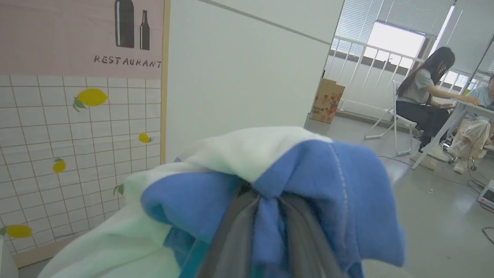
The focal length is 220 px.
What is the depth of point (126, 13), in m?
0.54
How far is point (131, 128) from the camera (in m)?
0.67
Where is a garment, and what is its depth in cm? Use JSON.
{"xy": [416, 94], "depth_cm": 255.4}
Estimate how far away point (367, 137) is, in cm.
284.9
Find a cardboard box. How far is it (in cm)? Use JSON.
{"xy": [330, 90], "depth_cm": 283.7}
